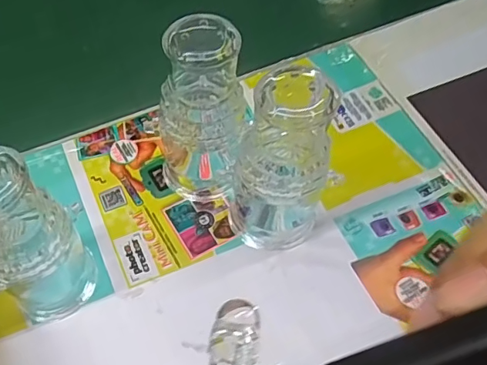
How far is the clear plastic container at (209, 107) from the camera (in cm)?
42.3
